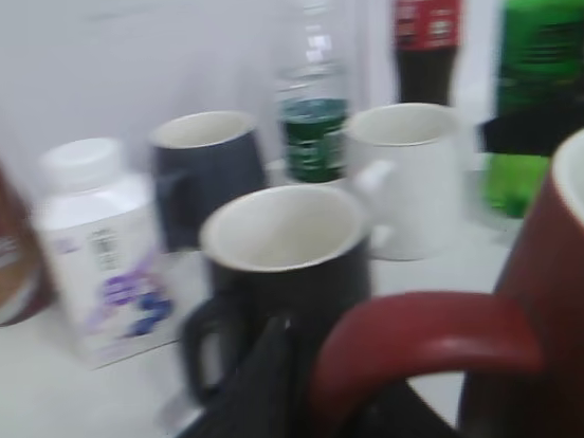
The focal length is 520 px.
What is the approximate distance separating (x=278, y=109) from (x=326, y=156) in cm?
5.5

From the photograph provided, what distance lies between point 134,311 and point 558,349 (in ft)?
0.857

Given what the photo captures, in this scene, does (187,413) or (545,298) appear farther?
(187,413)

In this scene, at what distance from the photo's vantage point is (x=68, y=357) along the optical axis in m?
0.317

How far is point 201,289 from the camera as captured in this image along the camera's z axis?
0.362 m

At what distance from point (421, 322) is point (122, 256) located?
0.237m

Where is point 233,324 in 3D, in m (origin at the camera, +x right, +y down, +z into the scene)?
(-0.027, 0.048, 0.237)

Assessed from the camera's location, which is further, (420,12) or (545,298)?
(420,12)

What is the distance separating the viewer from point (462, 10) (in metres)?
0.439

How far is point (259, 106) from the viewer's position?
52.0 cm

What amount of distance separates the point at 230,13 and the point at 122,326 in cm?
30.1

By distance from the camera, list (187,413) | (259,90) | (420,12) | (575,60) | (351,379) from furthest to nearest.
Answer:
(259,90)
(420,12)
(575,60)
(187,413)
(351,379)

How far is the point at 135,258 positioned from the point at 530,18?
27.2cm

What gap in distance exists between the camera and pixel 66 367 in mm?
309

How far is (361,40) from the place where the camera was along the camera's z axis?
569 millimetres

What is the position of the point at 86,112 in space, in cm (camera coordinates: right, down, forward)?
(-16.7, -8.7, 42.9)

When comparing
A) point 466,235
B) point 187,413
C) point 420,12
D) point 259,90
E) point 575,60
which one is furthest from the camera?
point 259,90

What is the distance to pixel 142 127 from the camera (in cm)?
46.0

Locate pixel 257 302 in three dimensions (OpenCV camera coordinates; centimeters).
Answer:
(-1.5, 3.7, 23.3)

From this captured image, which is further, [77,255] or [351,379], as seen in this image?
[77,255]

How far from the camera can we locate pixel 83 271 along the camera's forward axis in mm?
280

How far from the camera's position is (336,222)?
27.6cm

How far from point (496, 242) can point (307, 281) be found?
0.201 metres
